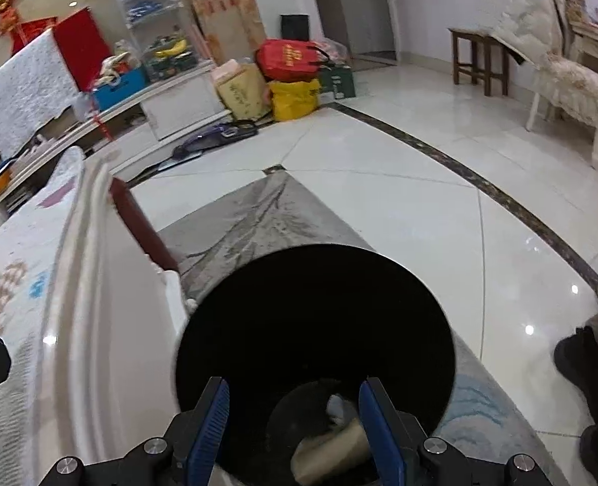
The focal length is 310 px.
* **greater camera distance (the spot at pixel (x=436, y=102), the spot at pixel (x=284, y=164)):** spot at pixel (x=436, y=102)
* **distance the spot at pixel (x=532, y=281) to the spot at pixel (x=149, y=175) (cm):** 177
* **the spot at pixel (x=227, y=181) depth (cm):** 128
* **the spot at pixel (x=175, y=299) depth from viewpoint (cm):** 62
* **additional distance the spot at pixel (x=149, y=175) beyond the spot at pixel (x=110, y=247) (cm):** 118
